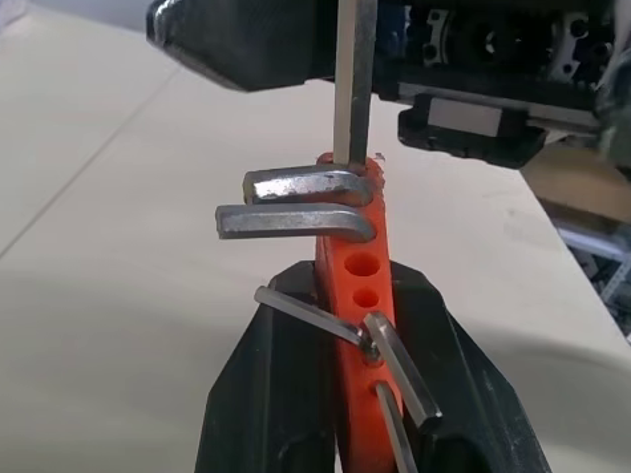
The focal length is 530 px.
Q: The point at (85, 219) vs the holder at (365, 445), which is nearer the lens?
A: the holder at (365, 445)
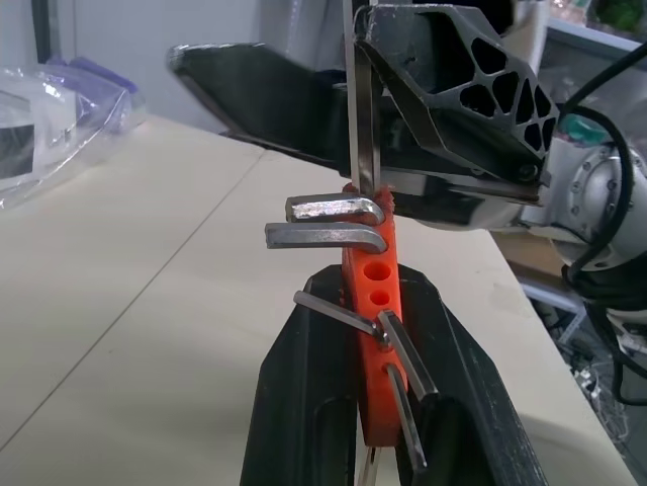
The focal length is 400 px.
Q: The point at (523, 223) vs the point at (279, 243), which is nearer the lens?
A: the point at (279, 243)
